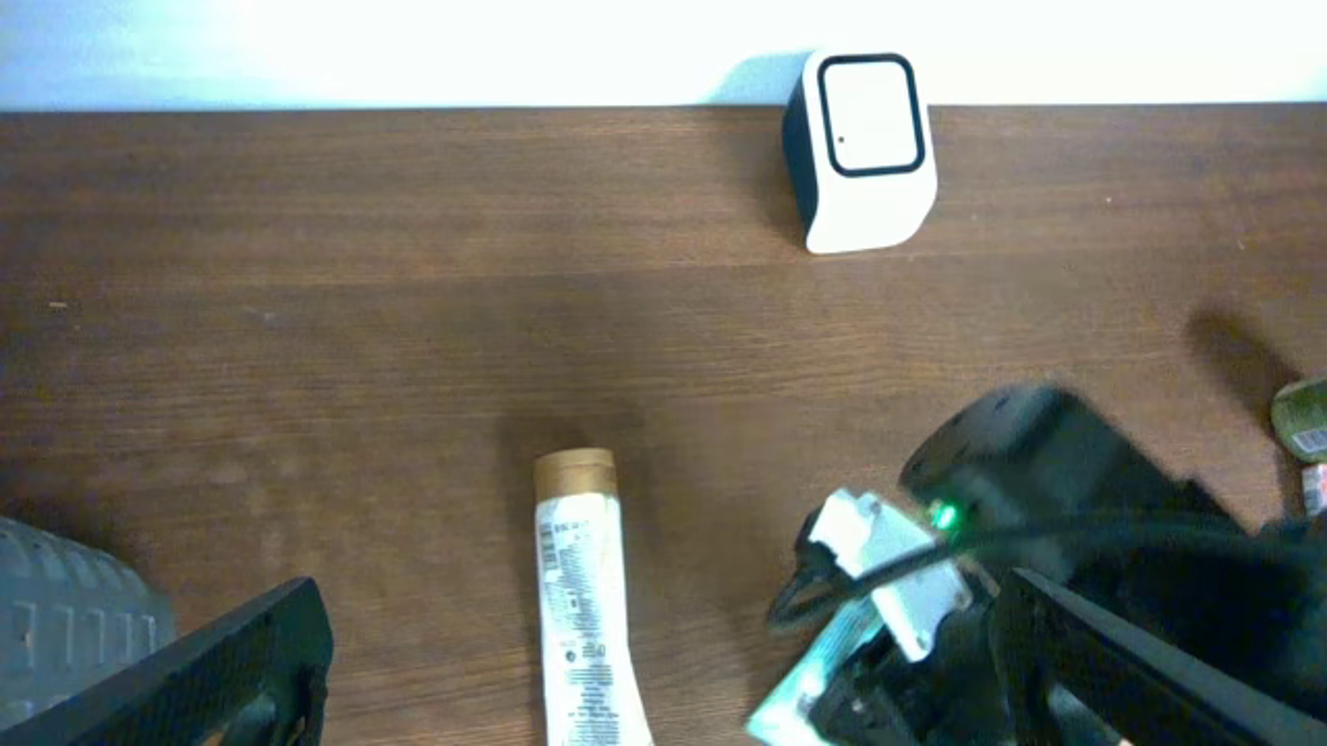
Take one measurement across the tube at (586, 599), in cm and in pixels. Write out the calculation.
Physical span ≈ 4.7 cm
Edges: (539, 603), (622, 596)
Span in the image = √((622 - 539)² + (603 - 596)²) = 83 px
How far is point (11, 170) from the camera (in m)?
0.450
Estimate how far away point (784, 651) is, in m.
0.407
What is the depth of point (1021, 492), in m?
0.208
